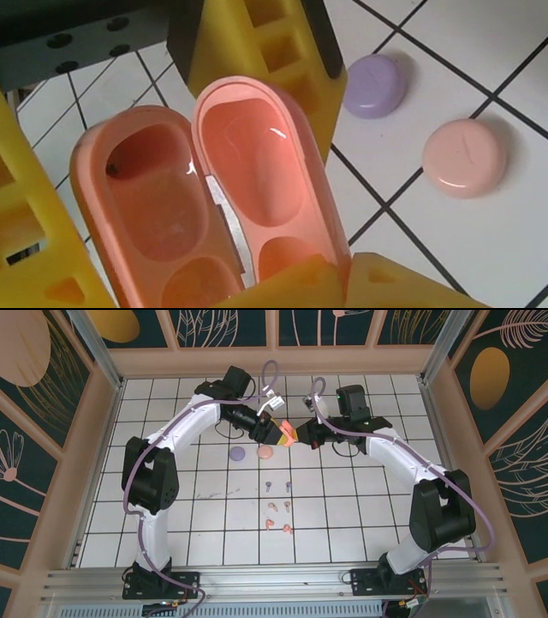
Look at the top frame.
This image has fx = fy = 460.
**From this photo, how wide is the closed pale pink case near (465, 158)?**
5 cm

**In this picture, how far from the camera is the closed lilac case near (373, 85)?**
32 cm

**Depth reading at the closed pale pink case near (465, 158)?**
27 cm

